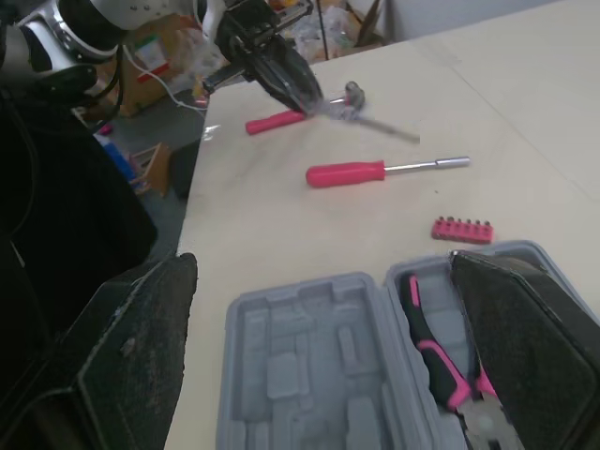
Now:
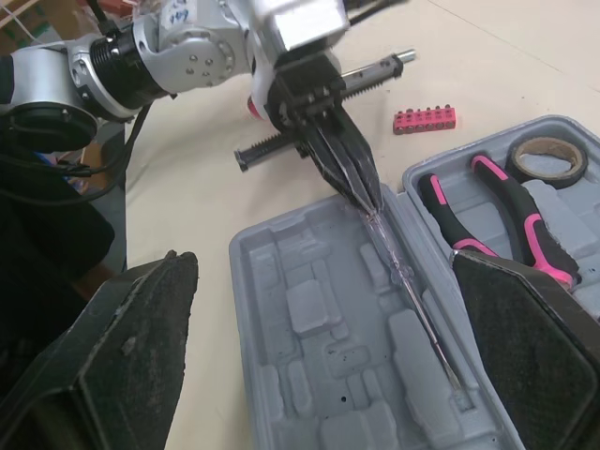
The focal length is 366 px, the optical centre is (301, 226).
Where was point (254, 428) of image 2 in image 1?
out of view
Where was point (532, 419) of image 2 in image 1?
on the gripper
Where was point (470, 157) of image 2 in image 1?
hidden
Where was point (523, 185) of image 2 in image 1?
hidden
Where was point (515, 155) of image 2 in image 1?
hidden
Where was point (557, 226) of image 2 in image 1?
hidden
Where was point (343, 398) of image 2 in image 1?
out of view
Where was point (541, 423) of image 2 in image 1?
on the gripper
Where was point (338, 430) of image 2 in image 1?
out of view
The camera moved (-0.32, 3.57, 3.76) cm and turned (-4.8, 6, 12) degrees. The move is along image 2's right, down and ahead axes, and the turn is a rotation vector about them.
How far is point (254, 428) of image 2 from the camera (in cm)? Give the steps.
Match in image 1: out of view, so can't triangulate
Depth by eye ≈ 17.9 cm
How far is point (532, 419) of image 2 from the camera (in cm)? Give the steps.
Match in image 1: it moves with the camera, so can't triangulate
Depth by eye ≈ 6.7 cm
